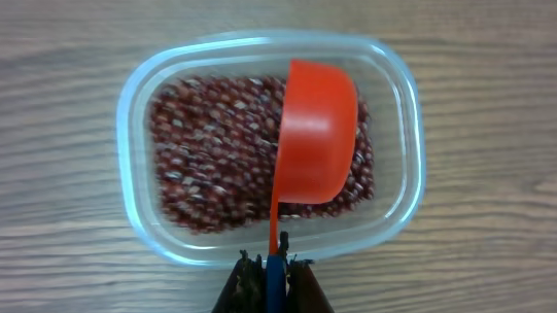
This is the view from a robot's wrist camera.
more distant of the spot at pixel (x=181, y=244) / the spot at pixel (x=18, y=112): The spot at pixel (x=18, y=112)
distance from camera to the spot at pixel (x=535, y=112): 273 mm
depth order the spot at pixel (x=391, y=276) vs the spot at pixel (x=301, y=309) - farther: The spot at pixel (x=391, y=276)
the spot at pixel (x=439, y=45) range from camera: 263 mm
